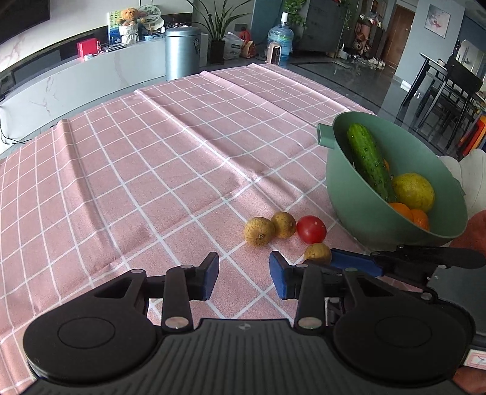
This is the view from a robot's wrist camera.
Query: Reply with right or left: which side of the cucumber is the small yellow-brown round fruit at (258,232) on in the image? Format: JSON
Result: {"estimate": "left"}
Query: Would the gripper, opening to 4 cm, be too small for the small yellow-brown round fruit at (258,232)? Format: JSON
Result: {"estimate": false}
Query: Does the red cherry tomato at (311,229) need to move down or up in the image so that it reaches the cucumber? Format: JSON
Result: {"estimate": "up"}
